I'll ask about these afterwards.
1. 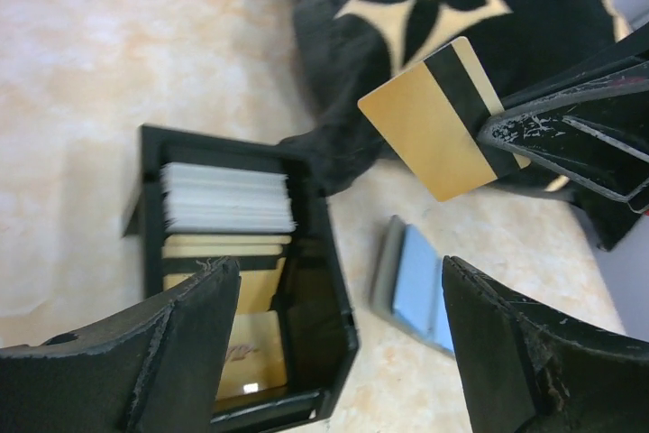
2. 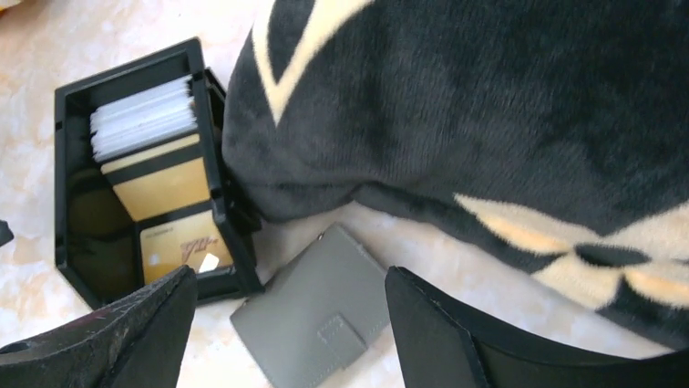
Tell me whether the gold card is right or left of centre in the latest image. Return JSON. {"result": "left"}
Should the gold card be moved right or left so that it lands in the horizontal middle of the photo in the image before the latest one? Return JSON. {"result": "left"}
